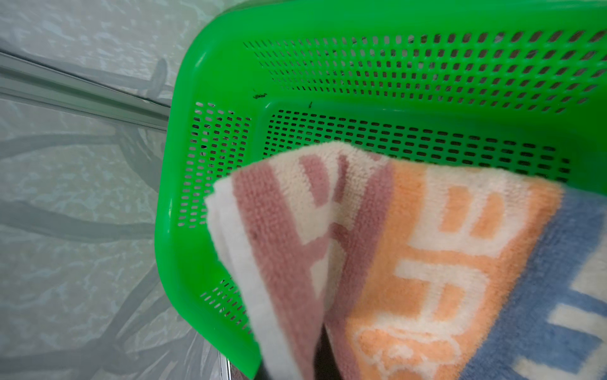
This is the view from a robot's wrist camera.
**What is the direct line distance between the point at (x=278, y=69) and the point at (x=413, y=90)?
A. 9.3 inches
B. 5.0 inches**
B

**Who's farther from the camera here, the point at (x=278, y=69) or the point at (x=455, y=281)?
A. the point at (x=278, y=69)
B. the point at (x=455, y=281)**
A

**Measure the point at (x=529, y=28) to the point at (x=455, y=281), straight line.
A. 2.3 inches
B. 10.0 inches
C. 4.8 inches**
C

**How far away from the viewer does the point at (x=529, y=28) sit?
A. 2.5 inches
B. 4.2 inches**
B

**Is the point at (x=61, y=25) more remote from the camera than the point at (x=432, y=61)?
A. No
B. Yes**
B

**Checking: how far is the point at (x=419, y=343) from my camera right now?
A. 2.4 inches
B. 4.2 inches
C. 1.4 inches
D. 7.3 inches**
B

